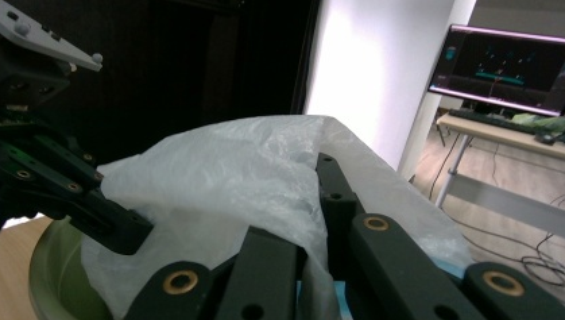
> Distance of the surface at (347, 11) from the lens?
1.68 metres
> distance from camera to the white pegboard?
I don't see a white pegboard.
